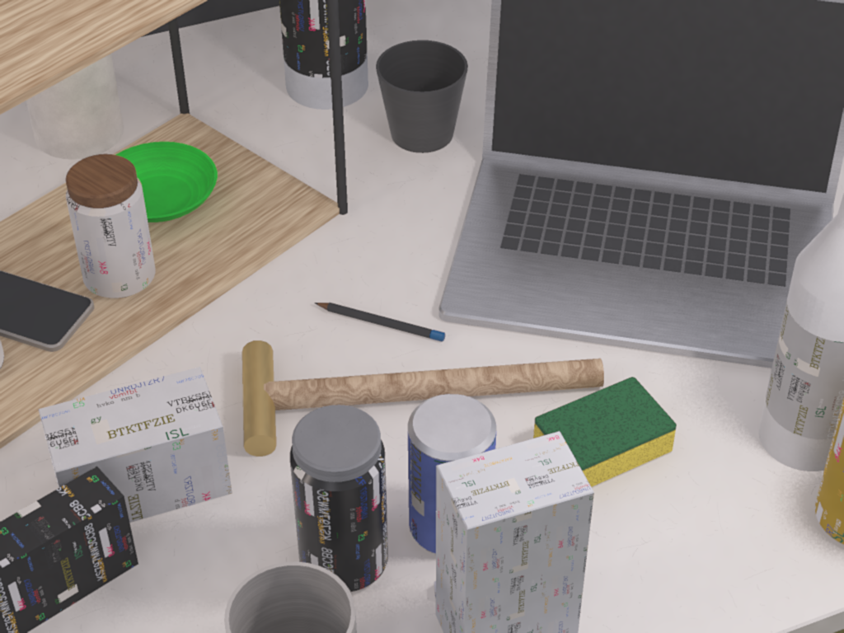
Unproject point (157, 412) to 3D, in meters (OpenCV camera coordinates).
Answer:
(-0.206, 0.075, 1.216)

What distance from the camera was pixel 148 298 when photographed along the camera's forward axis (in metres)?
1.418

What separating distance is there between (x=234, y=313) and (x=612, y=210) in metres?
0.376

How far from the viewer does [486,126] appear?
153.7 cm

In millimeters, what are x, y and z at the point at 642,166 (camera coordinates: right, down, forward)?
(215, -147, 1526)

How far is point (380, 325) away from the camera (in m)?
1.401

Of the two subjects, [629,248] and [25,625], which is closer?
[25,625]

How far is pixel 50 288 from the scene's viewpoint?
1416mm

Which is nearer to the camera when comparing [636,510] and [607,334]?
[636,510]

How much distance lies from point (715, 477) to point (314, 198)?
1.606 ft

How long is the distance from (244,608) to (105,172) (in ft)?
1.472

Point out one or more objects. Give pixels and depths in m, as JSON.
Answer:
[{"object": "hammer", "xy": [389, 387], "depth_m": 1.317}, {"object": "box", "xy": [512, 539], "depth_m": 1.043}]

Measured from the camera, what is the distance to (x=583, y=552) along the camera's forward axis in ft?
3.554

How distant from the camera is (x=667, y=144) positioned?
1.508m

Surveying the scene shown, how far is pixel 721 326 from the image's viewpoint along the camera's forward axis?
1383mm

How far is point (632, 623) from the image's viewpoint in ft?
3.847

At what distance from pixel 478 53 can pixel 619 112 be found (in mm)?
261

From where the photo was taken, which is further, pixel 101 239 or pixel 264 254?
pixel 264 254
